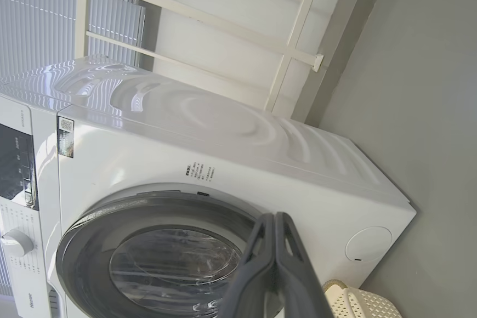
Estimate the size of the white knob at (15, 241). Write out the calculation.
True size ≈ 5.6 cm
Edge pixels: (9, 231), (24, 255)
Size in pixels = sqrt((24 - 9)^2 + (255 - 231)^2) = 28 px
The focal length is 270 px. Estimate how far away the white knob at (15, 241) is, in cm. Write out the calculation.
Distance from the camera = focal length * true size / size in pixels = 270 * 5.6 / 28 = 54.0 cm
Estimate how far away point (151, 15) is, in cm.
109.0
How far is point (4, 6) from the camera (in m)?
1.043
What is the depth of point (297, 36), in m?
1.156
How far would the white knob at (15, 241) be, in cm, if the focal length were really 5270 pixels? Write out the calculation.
Distance from the camera = focal length * true size / size in pixels = 5270 * 5.6 / 28 = 1054.0 cm
